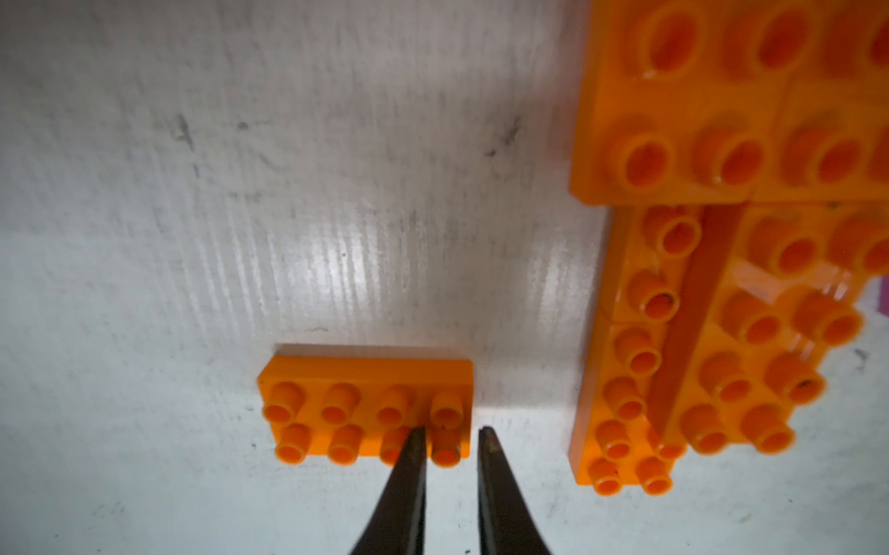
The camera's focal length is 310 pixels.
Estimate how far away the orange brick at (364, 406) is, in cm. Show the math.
Real size ≈ 3.1 cm
Edge pixels: (363, 455), (365, 359)
Size in pixels = √((365 − 363)² + (455 − 359)²) = 96 px
Distance = focal length × real size / size in pixels = 310 × 3.1 / 96 = 10.0 cm
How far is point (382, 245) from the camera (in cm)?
8.6
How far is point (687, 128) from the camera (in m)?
0.058
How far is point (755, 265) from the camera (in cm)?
6.7
